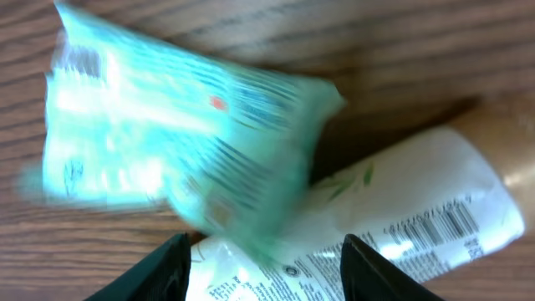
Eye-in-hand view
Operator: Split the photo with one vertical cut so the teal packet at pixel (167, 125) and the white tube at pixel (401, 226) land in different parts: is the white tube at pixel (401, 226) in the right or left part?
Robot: right
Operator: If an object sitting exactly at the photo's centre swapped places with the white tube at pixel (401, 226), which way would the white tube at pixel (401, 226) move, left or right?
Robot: left
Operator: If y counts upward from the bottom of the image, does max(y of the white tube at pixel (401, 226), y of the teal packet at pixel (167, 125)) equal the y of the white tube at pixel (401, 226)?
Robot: no
